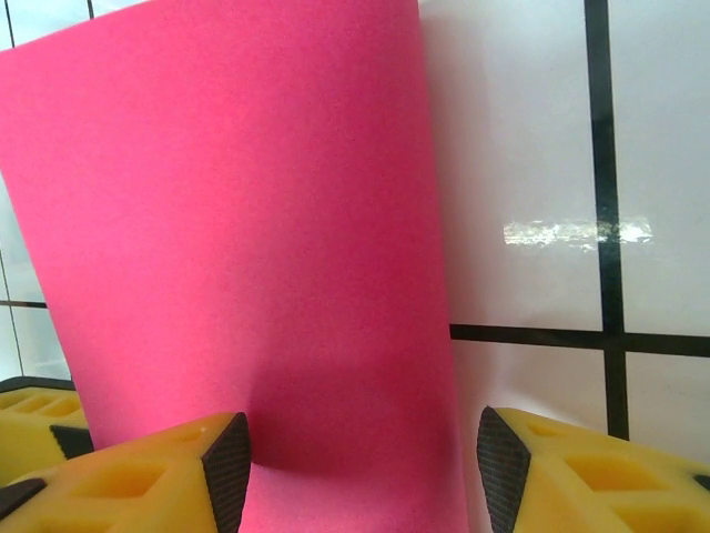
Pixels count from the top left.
L/R of the pink paper located at (217,161) w.r.t. gripper:
left
the pink paper located at (217,161) forward separation from the gripper tips along the gripper's axis:
21 mm
Hand cam up/down from the gripper axis for the pink paper located at (217,161):
up
